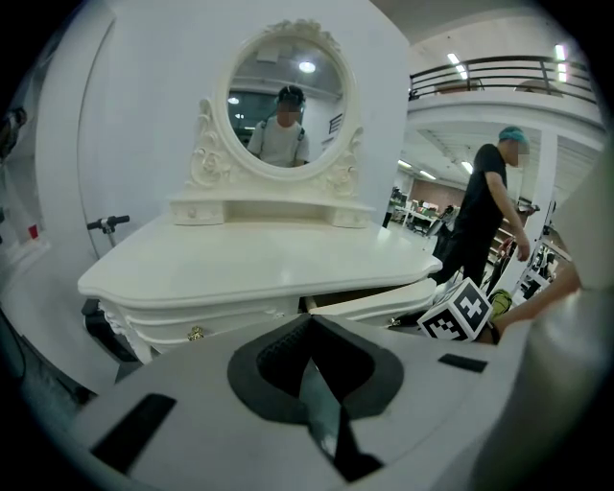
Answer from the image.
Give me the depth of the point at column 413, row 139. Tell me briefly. It's 267.3 cm away.
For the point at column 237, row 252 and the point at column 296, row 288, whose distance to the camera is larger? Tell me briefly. The point at column 237, row 252 sits farther back.
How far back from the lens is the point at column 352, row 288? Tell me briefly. Looks like 26.5 cm.
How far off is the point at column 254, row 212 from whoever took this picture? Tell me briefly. Maybe 51.3 cm.
